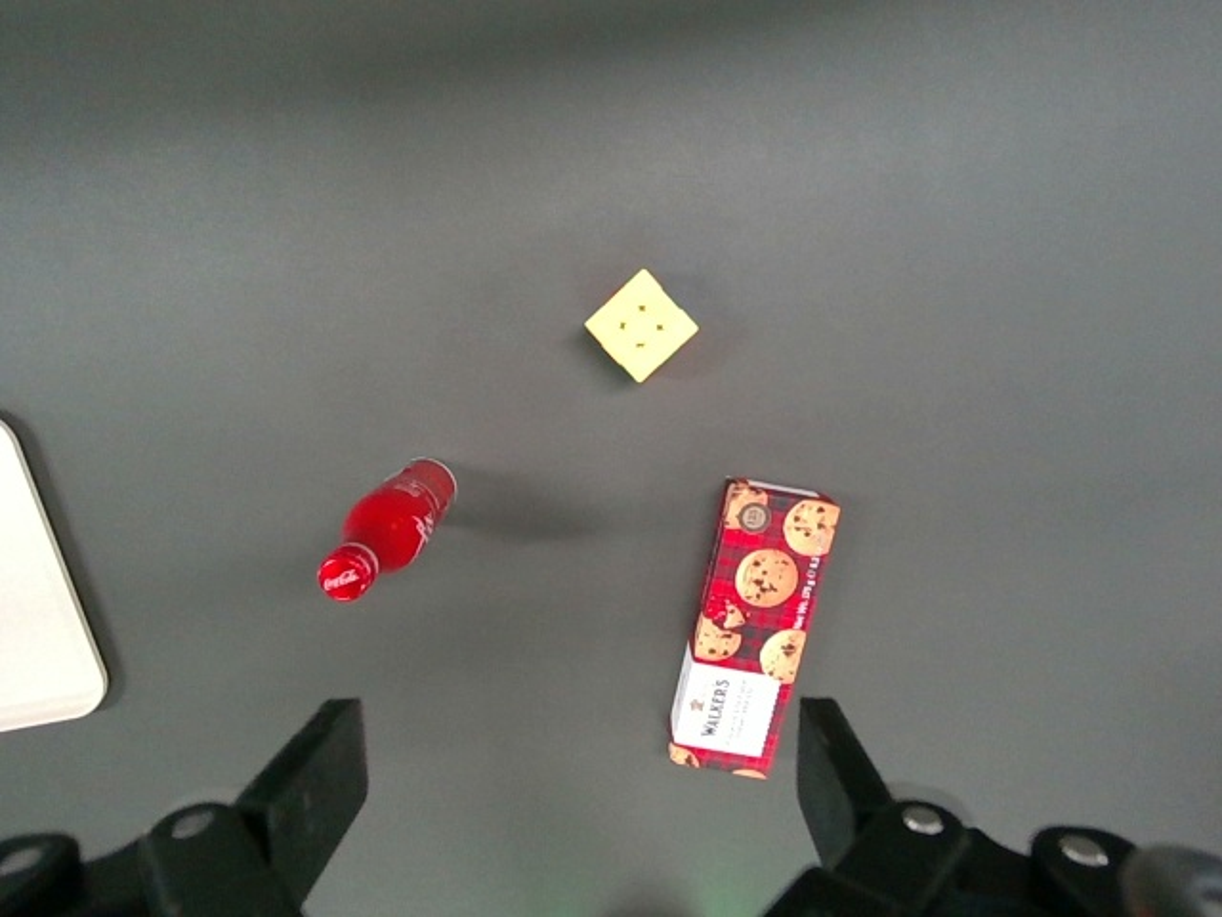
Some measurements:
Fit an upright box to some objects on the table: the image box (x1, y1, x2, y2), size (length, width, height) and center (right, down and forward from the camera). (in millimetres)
- red bottle: [317, 458, 456, 602], [45, 43, 184], [-139, 36, 495] mm

